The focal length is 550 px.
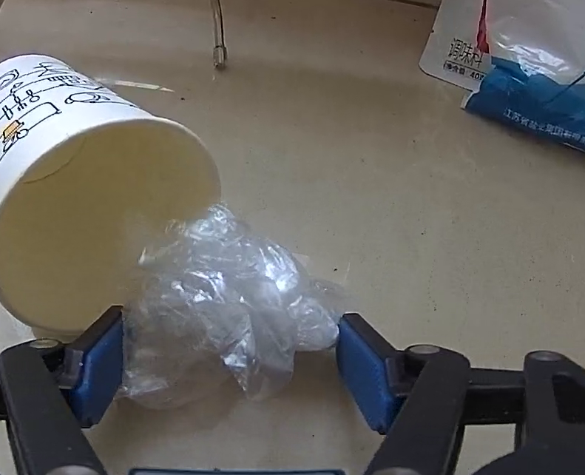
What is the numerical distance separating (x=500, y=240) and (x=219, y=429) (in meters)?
0.131

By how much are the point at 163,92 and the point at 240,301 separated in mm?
153

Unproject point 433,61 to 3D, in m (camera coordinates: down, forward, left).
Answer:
(-0.095, 0.287, -0.079)

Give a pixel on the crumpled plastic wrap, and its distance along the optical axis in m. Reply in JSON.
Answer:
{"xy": [223, 306], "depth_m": 0.128}

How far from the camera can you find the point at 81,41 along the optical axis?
273mm

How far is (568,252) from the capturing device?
0.210 m

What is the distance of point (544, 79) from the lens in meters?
0.237

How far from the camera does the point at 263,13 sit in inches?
12.15

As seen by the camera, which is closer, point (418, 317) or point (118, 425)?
point (118, 425)

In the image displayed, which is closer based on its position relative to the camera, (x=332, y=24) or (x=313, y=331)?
(x=313, y=331)

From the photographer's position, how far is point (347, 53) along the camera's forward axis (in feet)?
0.949

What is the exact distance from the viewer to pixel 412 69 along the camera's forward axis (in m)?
0.285

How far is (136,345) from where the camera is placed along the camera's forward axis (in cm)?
12.7

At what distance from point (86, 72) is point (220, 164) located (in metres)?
0.096

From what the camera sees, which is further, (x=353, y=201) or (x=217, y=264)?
(x=353, y=201)

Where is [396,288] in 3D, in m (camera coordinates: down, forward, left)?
(0.018, 0.190, -0.037)

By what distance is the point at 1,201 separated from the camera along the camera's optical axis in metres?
0.108

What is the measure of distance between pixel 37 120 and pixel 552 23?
0.768ft
